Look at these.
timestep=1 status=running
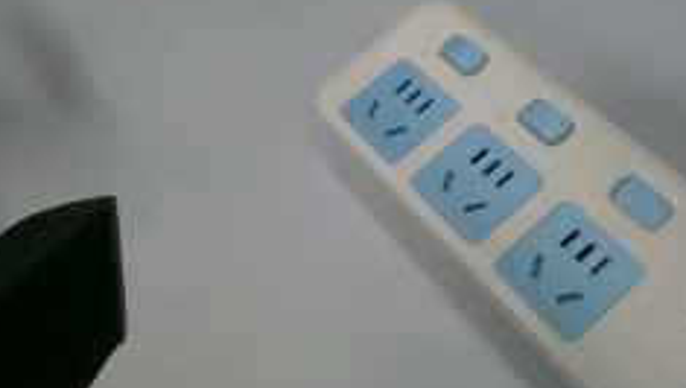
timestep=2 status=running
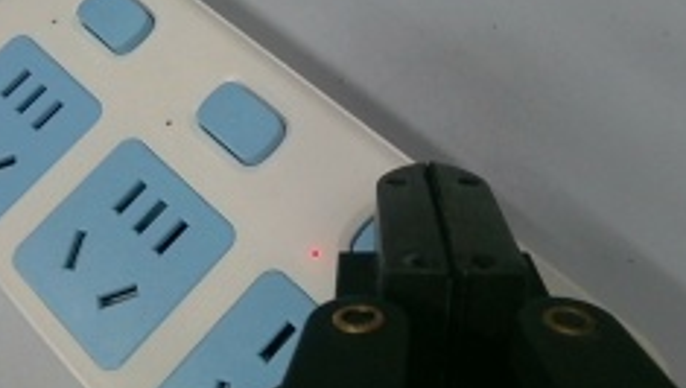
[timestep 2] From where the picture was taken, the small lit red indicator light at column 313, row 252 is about 11.1 centimetres away.
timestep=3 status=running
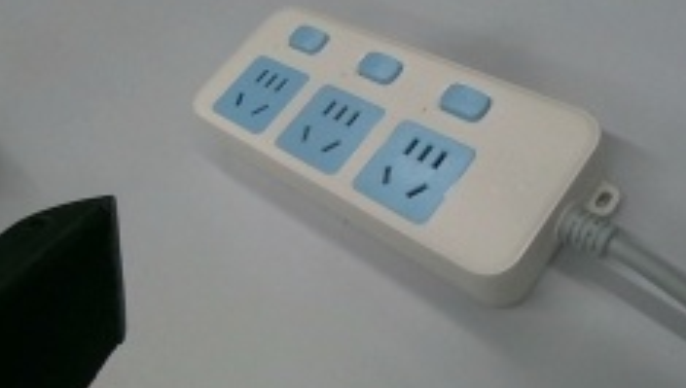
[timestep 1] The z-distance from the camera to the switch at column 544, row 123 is 21.5 centimetres.
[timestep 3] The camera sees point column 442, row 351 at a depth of 21.6 centimetres.
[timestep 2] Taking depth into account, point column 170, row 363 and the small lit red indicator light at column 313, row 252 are 3.1 centimetres apart.
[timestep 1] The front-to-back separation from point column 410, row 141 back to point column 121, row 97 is 8.8 centimetres.
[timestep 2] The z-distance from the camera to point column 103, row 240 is 12.1 centimetres.
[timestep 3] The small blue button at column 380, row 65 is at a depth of 25.0 centimetres.
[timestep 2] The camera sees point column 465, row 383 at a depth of 7.8 centimetres.
